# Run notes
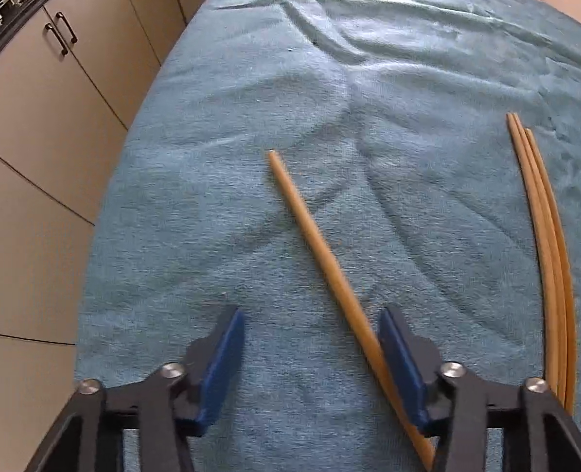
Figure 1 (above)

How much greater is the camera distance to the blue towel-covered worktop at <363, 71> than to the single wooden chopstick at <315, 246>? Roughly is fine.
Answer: ~0.04 meters
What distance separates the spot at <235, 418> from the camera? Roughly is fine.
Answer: ~0.11 meters
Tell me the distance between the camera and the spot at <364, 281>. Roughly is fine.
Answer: ~0.13 meters
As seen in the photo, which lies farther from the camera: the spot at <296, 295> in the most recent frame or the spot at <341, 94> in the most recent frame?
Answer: The spot at <341, 94> in the most recent frame
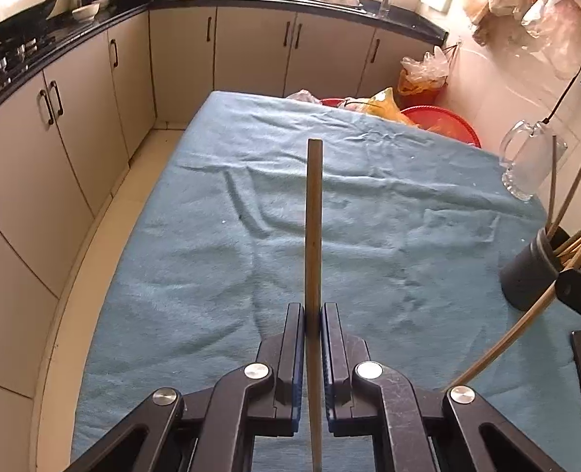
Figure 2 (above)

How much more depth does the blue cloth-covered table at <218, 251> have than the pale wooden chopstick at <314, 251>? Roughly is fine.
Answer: ~0.19 meters
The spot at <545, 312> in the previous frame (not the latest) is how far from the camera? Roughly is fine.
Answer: ~0.11 meters
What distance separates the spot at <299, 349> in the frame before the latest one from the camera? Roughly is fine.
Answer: ~0.12 meters
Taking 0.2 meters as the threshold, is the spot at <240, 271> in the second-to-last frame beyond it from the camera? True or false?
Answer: False
